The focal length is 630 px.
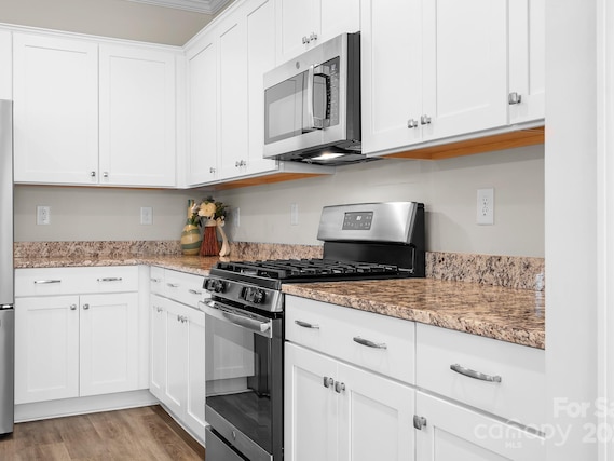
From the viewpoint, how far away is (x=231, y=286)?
250 centimetres

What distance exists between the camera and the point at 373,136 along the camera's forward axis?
2250 millimetres

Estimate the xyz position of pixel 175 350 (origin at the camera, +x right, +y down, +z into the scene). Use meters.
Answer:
(-0.71, 0.65, 3.39)

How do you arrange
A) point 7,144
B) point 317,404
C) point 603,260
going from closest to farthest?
point 603,260, point 317,404, point 7,144

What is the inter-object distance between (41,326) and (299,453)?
7.04 ft

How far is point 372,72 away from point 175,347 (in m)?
1.91

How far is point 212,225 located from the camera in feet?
14.0

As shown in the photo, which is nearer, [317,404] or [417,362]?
[417,362]

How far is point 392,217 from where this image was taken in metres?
2.46

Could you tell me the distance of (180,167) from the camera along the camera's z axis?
427 cm

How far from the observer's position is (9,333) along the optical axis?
3384 millimetres

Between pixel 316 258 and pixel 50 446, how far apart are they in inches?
65.4

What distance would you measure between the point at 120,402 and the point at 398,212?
2.37 m

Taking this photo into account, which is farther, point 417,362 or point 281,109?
point 281,109

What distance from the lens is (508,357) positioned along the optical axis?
1.25 meters

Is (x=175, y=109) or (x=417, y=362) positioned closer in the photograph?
(x=417, y=362)

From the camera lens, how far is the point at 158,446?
3172 millimetres

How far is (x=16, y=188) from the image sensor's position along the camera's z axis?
13.4ft

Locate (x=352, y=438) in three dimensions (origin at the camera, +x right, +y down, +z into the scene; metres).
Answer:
(0.13, 0.59, 1.78)

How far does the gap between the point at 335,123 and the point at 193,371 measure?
148 cm

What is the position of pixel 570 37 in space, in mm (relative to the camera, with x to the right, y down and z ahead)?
(433, -318, 1020)

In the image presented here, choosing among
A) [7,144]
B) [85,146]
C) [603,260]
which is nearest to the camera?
[603,260]

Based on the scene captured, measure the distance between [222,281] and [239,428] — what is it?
58cm
